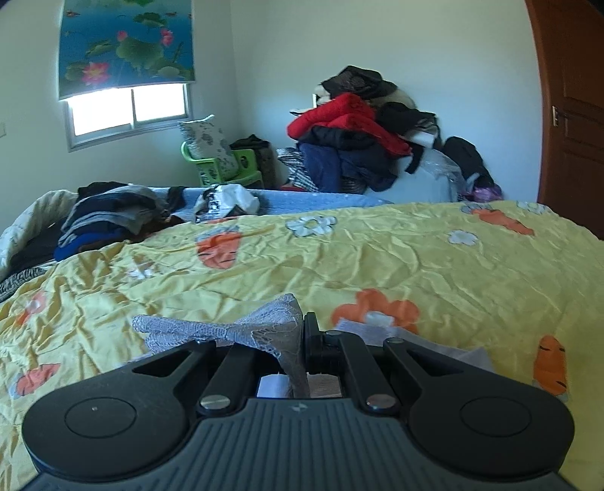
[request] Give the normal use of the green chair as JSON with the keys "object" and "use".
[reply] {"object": "green chair", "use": "sitting on"}
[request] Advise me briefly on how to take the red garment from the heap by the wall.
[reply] Lift off the items above it first.
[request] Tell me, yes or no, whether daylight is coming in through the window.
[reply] Yes, it is.
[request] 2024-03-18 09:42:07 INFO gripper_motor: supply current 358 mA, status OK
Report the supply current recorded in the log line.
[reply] 358 mA
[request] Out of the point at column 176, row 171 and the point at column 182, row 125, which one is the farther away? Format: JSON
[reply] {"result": "point at column 176, row 171"}
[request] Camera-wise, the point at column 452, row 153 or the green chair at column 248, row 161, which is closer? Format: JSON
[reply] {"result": "point at column 452, row 153"}
